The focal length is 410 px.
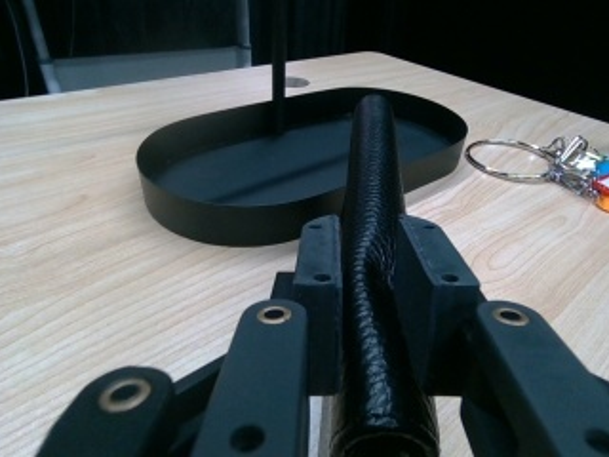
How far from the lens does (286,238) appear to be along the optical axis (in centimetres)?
26.2

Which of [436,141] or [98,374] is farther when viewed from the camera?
[436,141]

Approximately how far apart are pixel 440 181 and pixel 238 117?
18.5 cm

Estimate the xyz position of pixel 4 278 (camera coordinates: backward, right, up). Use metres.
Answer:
(-0.226, -0.159, -0.027)

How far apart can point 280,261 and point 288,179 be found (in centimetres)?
9.9

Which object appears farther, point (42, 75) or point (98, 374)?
point (42, 75)

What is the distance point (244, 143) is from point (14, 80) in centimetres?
157.4

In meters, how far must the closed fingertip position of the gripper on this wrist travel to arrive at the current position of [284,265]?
0.138

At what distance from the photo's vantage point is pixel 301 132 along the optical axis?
40.7cm

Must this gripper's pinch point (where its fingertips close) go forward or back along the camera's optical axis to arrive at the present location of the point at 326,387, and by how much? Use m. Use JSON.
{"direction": "back", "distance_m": 0.032}

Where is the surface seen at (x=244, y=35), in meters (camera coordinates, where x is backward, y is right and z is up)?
(-1.659, -0.238, 0.775)

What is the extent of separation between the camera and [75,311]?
21.0 cm

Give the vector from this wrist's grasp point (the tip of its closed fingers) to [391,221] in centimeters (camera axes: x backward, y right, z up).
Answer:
(-2.9, 1.3, 0.9)

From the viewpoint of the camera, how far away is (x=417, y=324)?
80mm

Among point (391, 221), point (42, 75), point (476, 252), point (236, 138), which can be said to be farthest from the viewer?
point (42, 75)

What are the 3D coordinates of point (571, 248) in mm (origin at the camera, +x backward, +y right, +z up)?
(-272, 183, -14)

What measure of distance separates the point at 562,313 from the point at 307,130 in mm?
277

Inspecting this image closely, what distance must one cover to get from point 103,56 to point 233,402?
1.876 m

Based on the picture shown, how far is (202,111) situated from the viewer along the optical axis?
44.7 centimetres

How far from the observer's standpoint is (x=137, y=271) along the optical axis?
235 millimetres

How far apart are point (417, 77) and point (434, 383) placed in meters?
0.614

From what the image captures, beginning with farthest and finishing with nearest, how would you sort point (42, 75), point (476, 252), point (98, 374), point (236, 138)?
point (42, 75) > point (236, 138) > point (476, 252) > point (98, 374)

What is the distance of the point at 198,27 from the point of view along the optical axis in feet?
5.653

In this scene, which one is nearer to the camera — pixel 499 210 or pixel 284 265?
pixel 284 265

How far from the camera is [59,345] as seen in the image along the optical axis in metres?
0.193

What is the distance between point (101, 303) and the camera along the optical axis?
215 mm

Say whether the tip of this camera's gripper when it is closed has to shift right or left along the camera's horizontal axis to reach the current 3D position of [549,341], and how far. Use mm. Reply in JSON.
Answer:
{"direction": "right", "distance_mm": 21}
